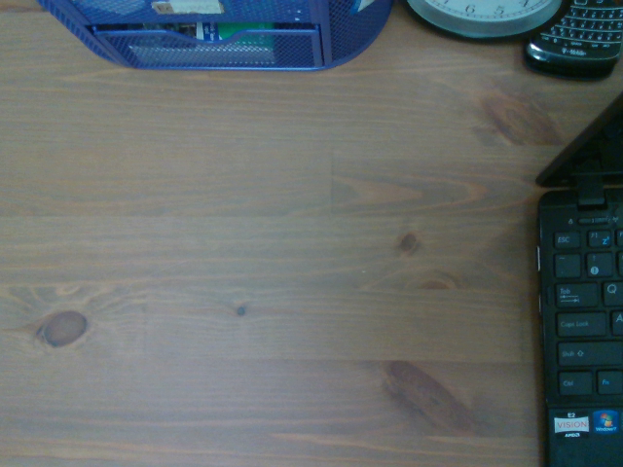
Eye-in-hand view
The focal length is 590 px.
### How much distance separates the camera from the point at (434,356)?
Roughly 40.6 centimeters from the viewpoint.

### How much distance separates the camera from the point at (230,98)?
Roughly 44.4 centimeters from the viewpoint.

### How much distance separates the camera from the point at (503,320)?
Roughly 40.6 centimeters from the viewpoint.

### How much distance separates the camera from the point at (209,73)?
Roughly 44.9 centimeters from the viewpoint.

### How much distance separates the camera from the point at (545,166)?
Roughly 42.0 centimeters from the viewpoint.

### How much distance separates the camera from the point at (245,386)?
Roughly 41.2 centimeters from the viewpoint.

